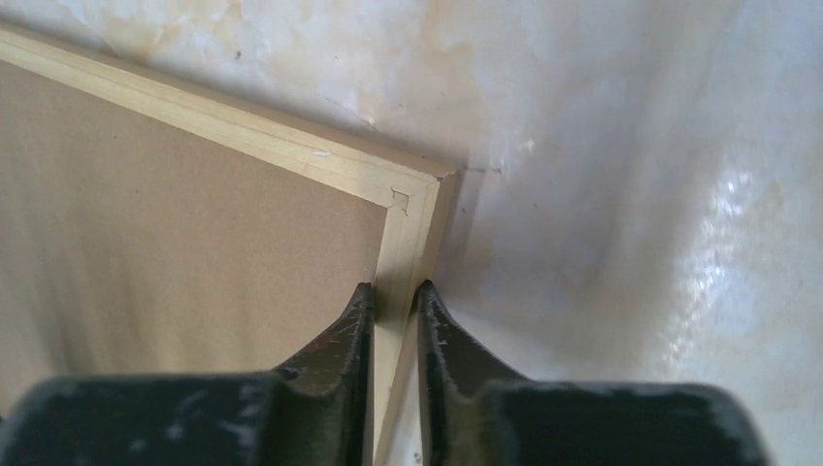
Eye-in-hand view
Q1. Is the gripper going to be short of the board at (204, 216) even after moving 3 cm in the direction it points? (Y/N)
A1. Y.

Q2. Give the lateral move that would center the gripper on the board at (204, 216).
A2. Left 9.1 cm.

